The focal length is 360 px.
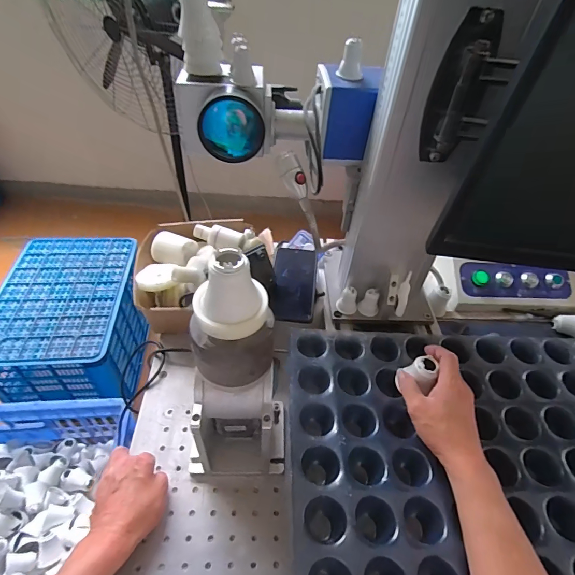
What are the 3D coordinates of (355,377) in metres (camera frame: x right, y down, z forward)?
(0.094, 0.125, 0.503)

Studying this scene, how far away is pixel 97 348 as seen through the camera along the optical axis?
1146 millimetres

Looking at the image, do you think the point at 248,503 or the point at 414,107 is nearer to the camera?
the point at 414,107

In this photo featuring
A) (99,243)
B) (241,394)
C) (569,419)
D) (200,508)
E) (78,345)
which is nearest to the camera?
(241,394)

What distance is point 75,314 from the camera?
1221mm

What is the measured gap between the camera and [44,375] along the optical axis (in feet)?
3.769

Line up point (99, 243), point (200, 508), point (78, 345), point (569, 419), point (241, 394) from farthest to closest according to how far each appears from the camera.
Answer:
point (99, 243), point (78, 345), point (569, 419), point (200, 508), point (241, 394)

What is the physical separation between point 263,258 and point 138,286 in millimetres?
205

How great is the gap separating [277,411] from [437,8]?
0.490 meters

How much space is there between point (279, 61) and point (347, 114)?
791mm

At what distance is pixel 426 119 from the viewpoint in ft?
1.316

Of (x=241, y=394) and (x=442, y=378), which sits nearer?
(x=241, y=394)

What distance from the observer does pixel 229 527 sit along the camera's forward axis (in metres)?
0.424

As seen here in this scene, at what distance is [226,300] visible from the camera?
29.0 cm

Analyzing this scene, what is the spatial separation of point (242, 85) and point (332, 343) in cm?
37.1

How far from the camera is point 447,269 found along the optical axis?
695 mm

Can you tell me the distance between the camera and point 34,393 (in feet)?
4.111

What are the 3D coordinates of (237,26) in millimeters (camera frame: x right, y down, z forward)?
(-224, -1167, 1627)

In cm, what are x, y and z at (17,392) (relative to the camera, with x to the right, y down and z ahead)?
(-94.5, 36.8, 127.4)

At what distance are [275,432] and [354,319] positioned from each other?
0.707 feet

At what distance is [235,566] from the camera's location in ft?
1.308

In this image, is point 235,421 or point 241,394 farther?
point 235,421

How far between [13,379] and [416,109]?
1.471 meters
